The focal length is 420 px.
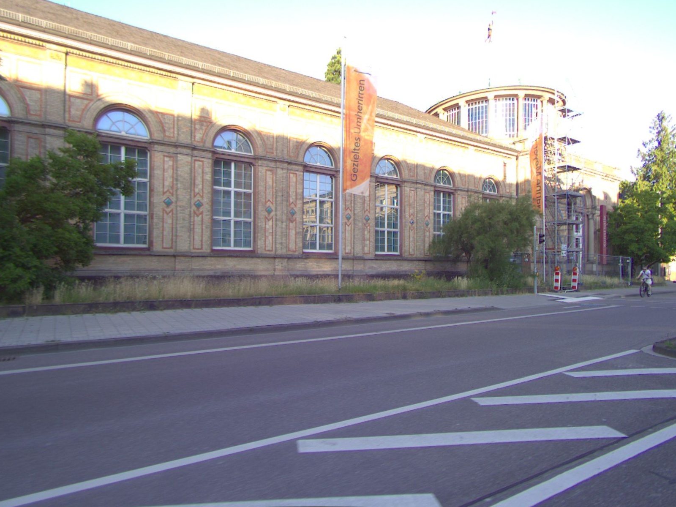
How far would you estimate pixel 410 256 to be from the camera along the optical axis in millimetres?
26396

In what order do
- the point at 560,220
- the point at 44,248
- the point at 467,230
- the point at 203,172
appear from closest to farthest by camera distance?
the point at 44,248 < the point at 203,172 < the point at 467,230 < the point at 560,220

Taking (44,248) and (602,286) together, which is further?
(602,286)

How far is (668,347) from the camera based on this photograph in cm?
712

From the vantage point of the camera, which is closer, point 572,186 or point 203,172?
point 203,172

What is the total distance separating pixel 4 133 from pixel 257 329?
13.2 meters

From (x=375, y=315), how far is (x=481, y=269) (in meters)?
12.2

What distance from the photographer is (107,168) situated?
1395 cm

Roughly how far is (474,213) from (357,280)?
8.34 metres

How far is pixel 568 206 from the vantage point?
3559cm

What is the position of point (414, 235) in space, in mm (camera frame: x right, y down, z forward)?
(4803, -1073, 26633)

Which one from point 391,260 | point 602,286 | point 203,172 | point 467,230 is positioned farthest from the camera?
point 602,286

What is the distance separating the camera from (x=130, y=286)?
12478 millimetres

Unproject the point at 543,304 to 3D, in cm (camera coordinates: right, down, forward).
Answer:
(809, 194, 1678)

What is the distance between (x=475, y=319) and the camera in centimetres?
1178

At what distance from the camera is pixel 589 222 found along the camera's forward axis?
3774cm

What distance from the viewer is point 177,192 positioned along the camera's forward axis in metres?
18.2

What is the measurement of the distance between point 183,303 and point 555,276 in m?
20.7

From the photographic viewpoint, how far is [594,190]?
129 ft

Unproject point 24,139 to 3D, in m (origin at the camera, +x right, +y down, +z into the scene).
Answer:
(-11.79, -4.12, 15.12)

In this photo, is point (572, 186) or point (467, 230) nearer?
point (467, 230)

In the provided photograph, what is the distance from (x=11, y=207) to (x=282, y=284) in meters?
8.91

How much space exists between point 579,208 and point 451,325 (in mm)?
32938
